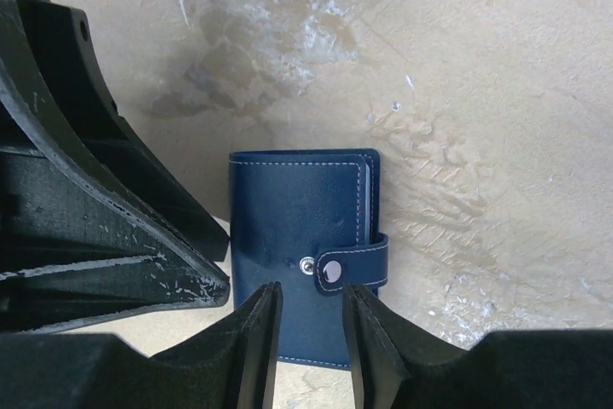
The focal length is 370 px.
what's the forward distance to the wallet from the fingertips along the gripper's pointing direction
Measure in meters. Tell me briefly.
About 0.031 m.
How far is the metal snap seen at (332,270) laterally from where the fingertips are in meters? Tell me briefly.
0.009 m to the right, roughly.
How much farther forward along the approach axis is the metal snap seen at (332,270) than the fingertips in meters? Tell me briefly.
About 0.018 m.
